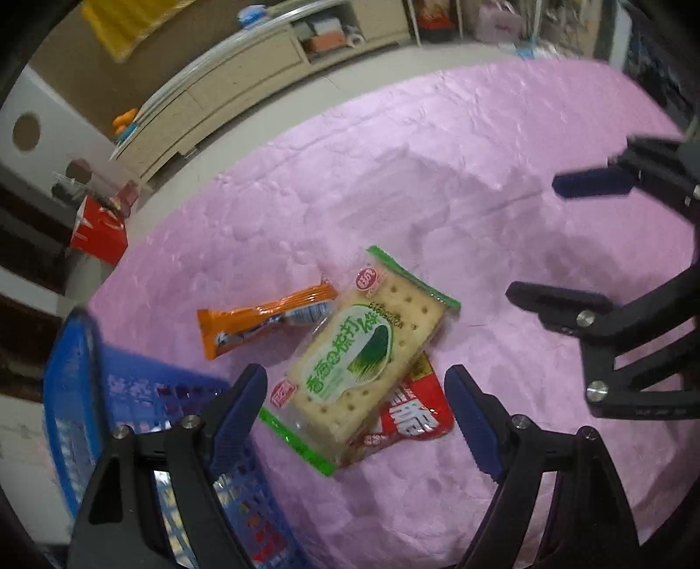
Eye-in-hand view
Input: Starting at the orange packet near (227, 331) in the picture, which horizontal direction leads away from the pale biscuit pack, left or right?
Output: left
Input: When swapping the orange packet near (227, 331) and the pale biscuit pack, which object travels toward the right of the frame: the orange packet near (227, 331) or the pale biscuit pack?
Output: the orange packet
